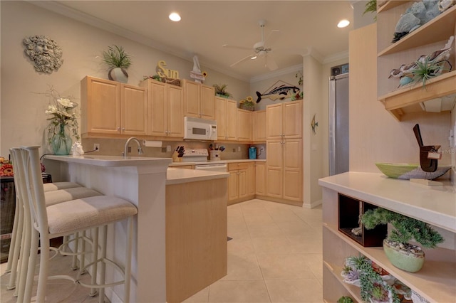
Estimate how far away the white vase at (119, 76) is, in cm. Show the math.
Opposite edges: (108, 75), (128, 75)
Real size ≈ 29.5 cm
Size in the image = 128 - 108 = 20 px
Focal length ≈ 210 px
Distance from the camera = focal length × real size / size in the image = 210 × 29.5 / 20 = 309.8 cm
